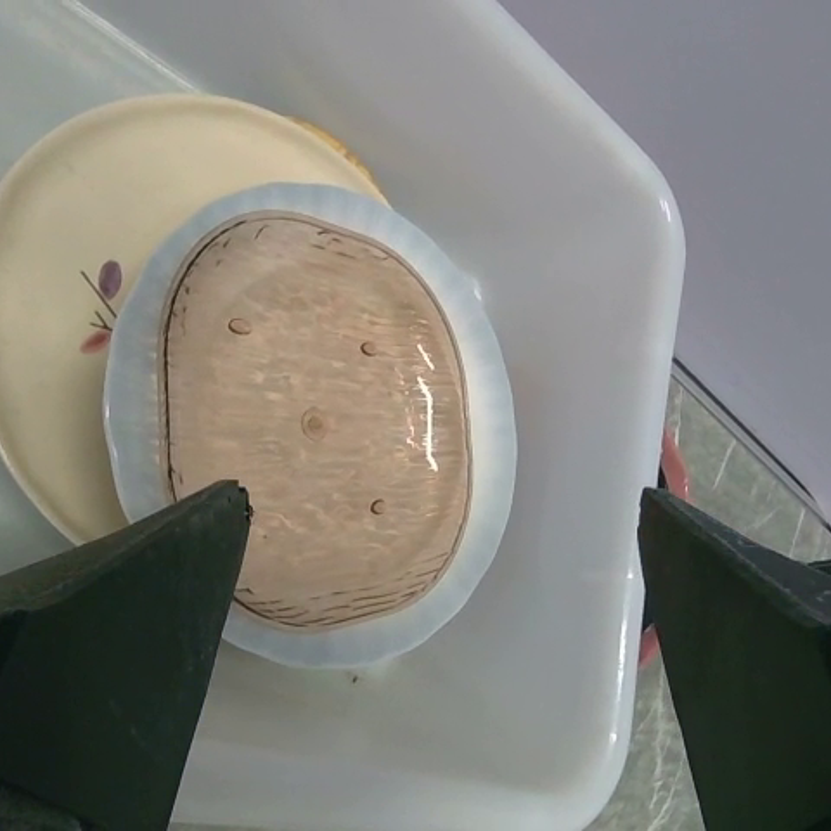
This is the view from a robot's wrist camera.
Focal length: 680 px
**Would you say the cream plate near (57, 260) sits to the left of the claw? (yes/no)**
yes

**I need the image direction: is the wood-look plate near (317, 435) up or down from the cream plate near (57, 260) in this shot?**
down

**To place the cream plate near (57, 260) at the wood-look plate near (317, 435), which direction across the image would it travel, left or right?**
right

